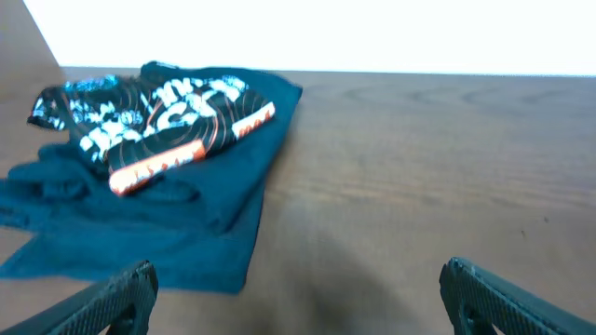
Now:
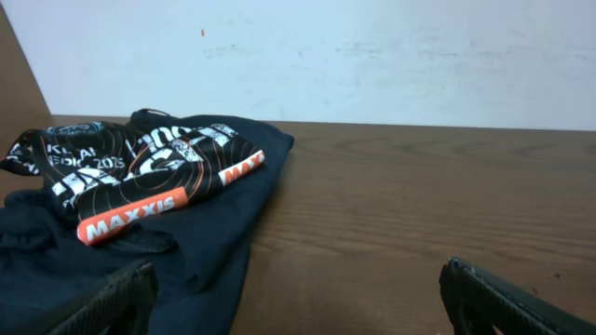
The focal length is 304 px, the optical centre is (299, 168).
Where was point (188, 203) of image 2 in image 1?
[206, 155]
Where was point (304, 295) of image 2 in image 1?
[314, 236]
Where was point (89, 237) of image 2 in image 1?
[121, 188]
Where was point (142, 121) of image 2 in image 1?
[154, 74]
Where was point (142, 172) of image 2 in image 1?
[160, 126]
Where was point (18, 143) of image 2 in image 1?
[41, 99]
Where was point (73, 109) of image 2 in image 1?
[80, 59]
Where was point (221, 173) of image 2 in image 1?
[234, 127]
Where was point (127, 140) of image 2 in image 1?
[142, 95]
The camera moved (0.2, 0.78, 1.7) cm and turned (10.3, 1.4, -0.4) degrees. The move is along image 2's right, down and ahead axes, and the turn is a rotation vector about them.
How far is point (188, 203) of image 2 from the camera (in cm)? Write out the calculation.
In image 1: (206, 155)
Lens distortion: small
With the camera's turn undone = (206, 155) rotated by (-10.3, -1.4, 0.4) degrees = (197, 209)
Disparity in x = 197 - 188 = 9 px, too small to triangulate
Estimated depth ≈ 26.9 cm
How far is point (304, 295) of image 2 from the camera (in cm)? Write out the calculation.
In image 1: (314, 236)
Lens distortion: small
With the camera's turn undone = (314, 236) rotated by (-10.3, -1.4, 0.4) degrees = (307, 296)
Disparity in x = 307 - 304 = 3 px, too small to triangulate
Estimated depth ≈ 27.4 cm
